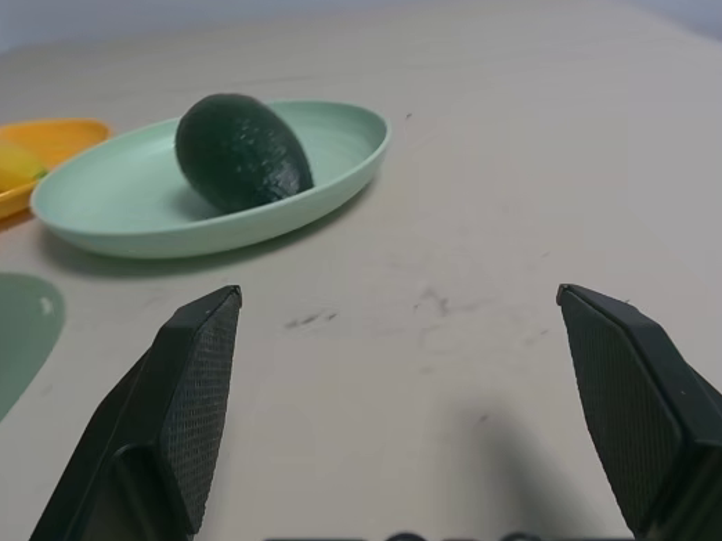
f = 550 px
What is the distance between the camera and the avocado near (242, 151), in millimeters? 243 mm
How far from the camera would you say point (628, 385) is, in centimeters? 9.4 cm
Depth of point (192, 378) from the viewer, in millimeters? 96 mm
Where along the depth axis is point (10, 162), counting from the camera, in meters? 0.323 m
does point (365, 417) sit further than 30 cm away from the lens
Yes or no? No
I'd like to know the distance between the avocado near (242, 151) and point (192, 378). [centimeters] 16.5 cm
